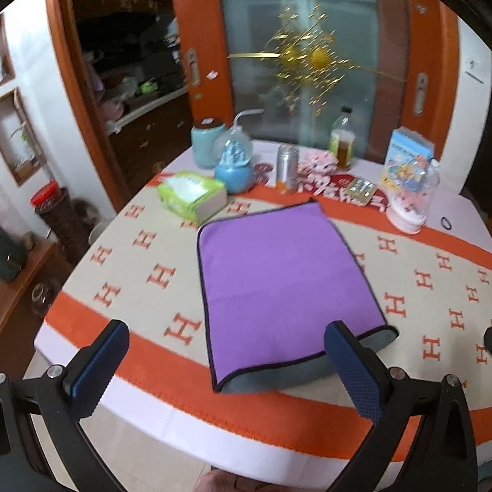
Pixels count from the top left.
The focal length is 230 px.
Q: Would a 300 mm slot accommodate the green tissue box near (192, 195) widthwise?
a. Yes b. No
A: a
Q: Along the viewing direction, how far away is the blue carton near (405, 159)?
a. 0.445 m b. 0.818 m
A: a
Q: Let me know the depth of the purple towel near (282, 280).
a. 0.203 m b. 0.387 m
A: b
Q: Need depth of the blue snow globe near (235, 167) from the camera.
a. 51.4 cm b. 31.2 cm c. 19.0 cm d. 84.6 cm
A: a
